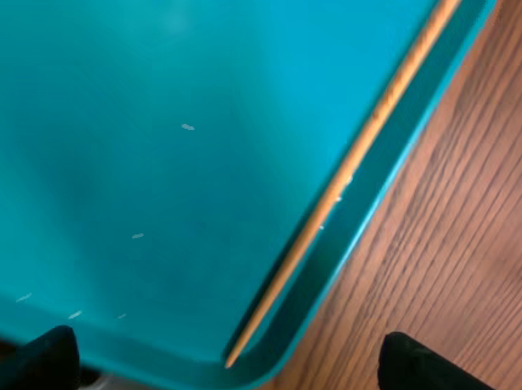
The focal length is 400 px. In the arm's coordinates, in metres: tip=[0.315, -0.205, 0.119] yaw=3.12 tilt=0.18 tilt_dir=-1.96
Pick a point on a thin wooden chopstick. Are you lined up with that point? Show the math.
Thin wooden chopstick: at (444, 10)
Where the gripper would land: (214, 201)
Error right in the picture: about 0.115 m
Error up in the picture: about 0.100 m
Picture right, in the arm's axes = (cos(yaw), sin(yaw)) = (cos(3.12), sin(3.12)) = (-1.000, 0.022)
Picture up, in the arm's axes = (-sin(yaw), cos(yaw)) = (-0.022, -1.000)
Move = error right * picture right + error up * picture up = 0.115 * (-1.000, 0.022) + 0.100 * (-0.022, -1.000) = (-0.117, -0.097) m
Goal = tip + move = (0.315, -0.205) + (-0.117, -0.097) = (0.198, -0.302) m
Length of the move = sqrt((-0.117)^2 + (-0.097)^2) = 0.152 m
Lined up (within 0.02 m)? 0.152 >= 0.02, so no
